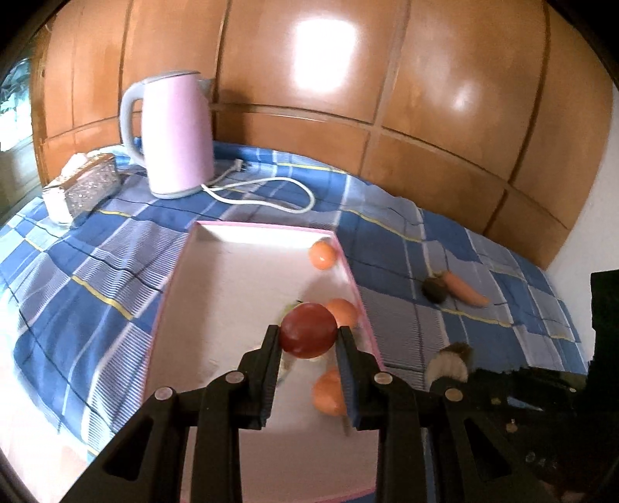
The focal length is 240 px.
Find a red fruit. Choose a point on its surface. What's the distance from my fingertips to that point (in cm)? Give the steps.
Where the fingertips would meet: pixel (306, 331), depth ≈ 13.1 cm
Red fruit: pixel (308, 331), depth ≈ 11.0 cm
Forward = object depth - fingertip depth = 11.0 - 13.1 = -2.1 cm
Right of the fingertips ≈ 0.1 cm
Down from the fingertips ≈ -0.6 cm
Straight-line distance = √(forward² + right² + down²) = √((-2.1)² + 0.1² + (-0.6)²) = 2.2 cm
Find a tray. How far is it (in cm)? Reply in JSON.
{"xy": [237, 274], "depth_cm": 26.4}
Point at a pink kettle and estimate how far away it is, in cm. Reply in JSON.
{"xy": [177, 133], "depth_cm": 31.4}
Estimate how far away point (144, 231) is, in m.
0.296
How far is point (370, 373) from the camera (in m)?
0.082
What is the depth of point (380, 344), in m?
0.232
